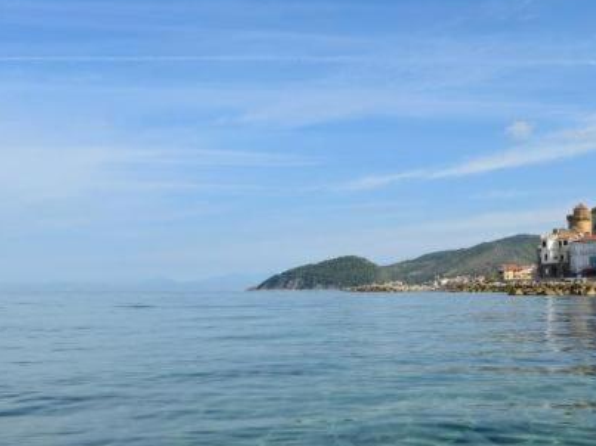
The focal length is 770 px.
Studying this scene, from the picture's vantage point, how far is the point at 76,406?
1811 cm

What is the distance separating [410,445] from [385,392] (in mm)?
6327

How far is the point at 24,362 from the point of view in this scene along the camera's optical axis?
29.0 metres

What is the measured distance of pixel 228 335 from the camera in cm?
4104

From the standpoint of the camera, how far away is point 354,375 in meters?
22.3

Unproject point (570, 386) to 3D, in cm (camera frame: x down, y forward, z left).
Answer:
(415, 1842, -682)

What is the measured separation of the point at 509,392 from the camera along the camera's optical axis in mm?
17837

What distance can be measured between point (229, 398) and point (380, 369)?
650cm

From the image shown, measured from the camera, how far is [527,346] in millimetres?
30669

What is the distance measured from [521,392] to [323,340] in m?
19.5

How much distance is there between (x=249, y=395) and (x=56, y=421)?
14.6ft

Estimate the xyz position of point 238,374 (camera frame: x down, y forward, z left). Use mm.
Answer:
(4561, 23508, 1632)

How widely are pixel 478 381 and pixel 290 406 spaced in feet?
19.0

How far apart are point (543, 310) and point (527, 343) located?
34.6 metres

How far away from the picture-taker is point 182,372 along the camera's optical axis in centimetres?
2414

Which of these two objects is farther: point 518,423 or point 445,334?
point 445,334

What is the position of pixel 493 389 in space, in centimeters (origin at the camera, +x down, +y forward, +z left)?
(416, 1847, -483)

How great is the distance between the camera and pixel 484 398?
1707 cm

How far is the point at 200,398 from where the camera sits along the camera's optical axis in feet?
61.3
